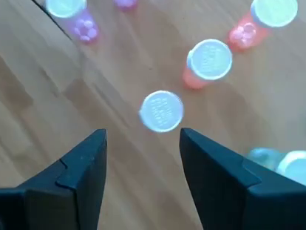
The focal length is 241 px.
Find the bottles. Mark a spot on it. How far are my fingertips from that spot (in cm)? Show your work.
Where the fingertips would meet: at (147, 137), depth ≈ 10.9 cm
Bottles: at (161, 110), depth ≈ 15.2 cm
Forward = object depth − fingertip depth = 15.2 − 10.9 = 4.3 cm
Right of the fingertips ≈ 1.3 cm
Down from the fingertips ≈ -1.0 cm
Distance = √(forward² + right² + down²) = √(4.3² + 1.3² + (-1.0)²) = 4.6 cm
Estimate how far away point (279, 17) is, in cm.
15.1
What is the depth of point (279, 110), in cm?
20.4
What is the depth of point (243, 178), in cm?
6.4
